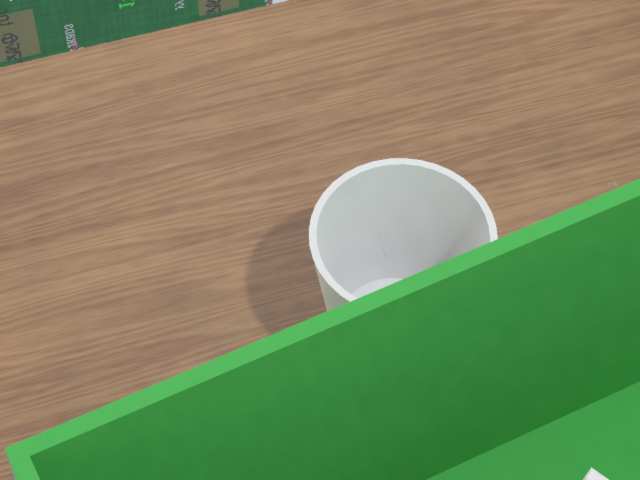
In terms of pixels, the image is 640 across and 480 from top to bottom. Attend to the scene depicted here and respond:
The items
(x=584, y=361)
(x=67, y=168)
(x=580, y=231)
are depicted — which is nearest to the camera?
(x=580, y=231)

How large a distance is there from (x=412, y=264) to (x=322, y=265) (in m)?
0.084

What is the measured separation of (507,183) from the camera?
0.811 meters

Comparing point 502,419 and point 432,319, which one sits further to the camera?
point 502,419

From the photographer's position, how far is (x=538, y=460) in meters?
0.731

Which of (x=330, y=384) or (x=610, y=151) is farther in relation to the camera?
(x=610, y=151)

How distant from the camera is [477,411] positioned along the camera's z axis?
692 millimetres

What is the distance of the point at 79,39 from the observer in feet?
5.807

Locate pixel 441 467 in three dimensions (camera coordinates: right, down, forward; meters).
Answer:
(0.051, 0.096, 0.722)

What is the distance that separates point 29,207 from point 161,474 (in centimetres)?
23.5

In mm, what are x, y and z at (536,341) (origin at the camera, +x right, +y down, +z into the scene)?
(83, 39, 663)

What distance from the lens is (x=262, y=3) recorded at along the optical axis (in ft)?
5.949

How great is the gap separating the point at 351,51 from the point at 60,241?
0.578 feet

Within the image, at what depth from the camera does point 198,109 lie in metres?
0.832

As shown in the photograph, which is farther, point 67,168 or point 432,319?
point 67,168

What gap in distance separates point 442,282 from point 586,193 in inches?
9.54

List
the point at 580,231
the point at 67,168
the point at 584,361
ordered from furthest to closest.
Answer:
the point at 67,168, the point at 584,361, the point at 580,231

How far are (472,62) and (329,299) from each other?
7.67 inches

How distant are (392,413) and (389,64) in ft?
0.814

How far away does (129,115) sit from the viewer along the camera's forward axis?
2.721 feet

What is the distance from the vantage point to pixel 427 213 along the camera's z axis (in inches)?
29.18

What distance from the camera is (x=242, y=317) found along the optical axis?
30.31 inches

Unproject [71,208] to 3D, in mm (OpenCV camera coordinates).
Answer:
(-116, -15, 800)
